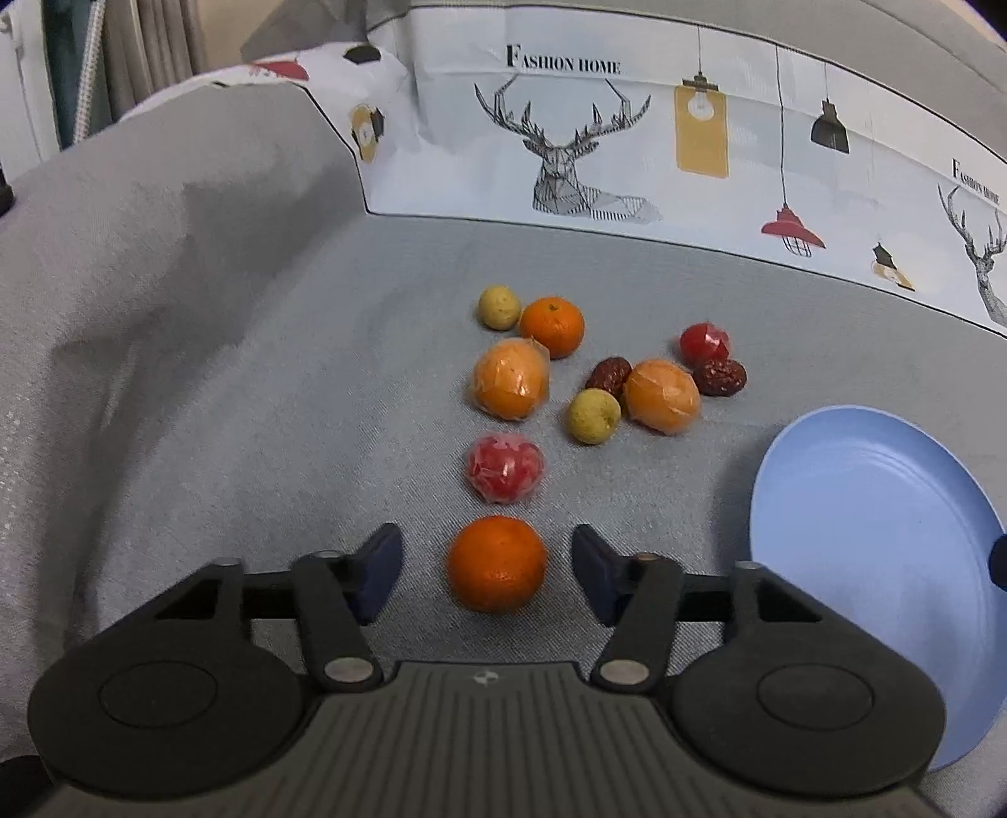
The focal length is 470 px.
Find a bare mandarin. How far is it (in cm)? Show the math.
Pixel: (498, 564)
Edge pixels: (447, 557), (545, 572)
Size in pixels = sqrt((545 - 447)**2 + (572 - 557)**2) = 99 px
Actual size ~ 3.5 cm
Depth = focal length * actual size / size in pixels = 470 * 3.5 / 99 = 16.6 cm
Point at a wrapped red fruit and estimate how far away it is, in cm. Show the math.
Pixel: (505, 469)
Edge pixels: (466, 468), (544, 468)
Size in pixels = 544 - 466 = 78 px
Actual size ~ 3.3 cm
Depth = focal length * actual size / size in pixels = 470 * 3.3 / 78 = 19.9 cm
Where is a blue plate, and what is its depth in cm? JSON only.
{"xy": [875, 567], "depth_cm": 16.4}
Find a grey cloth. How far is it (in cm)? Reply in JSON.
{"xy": [252, 378], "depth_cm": 25.7}
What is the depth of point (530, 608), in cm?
17.2
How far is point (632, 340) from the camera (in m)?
0.283
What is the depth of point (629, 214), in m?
0.401
